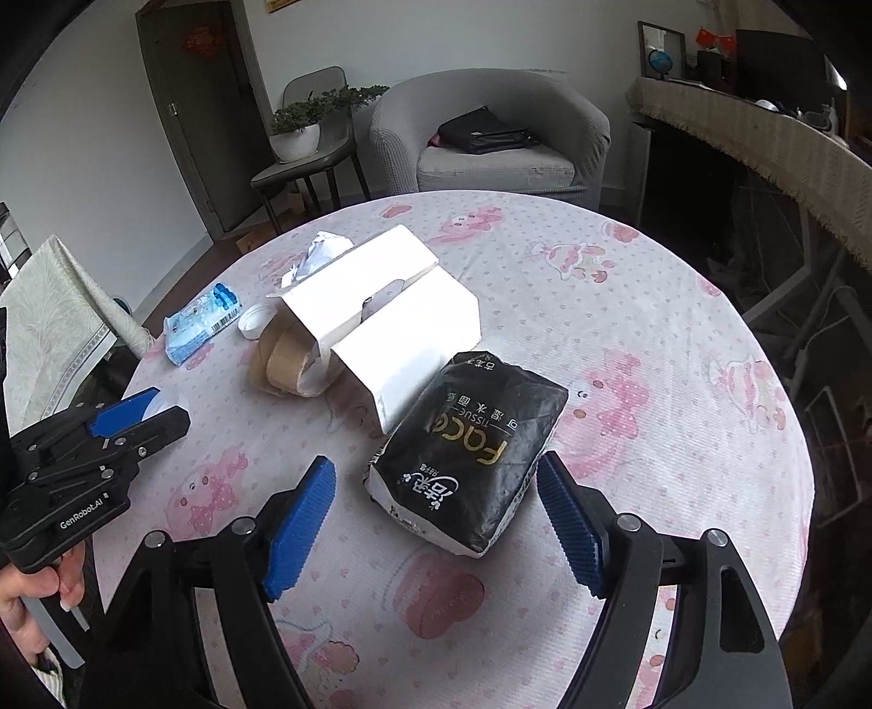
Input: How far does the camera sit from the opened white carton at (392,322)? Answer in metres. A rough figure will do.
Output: Roughly 0.14 m from the viewpoint.
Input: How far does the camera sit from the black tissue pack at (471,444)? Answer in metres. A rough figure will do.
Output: Roughly 0.11 m from the viewpoint.
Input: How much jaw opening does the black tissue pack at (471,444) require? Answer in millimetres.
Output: Around 51 mm, I'd say.
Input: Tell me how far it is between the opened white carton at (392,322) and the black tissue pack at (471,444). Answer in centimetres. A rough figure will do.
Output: Somewhere around 6 cm.
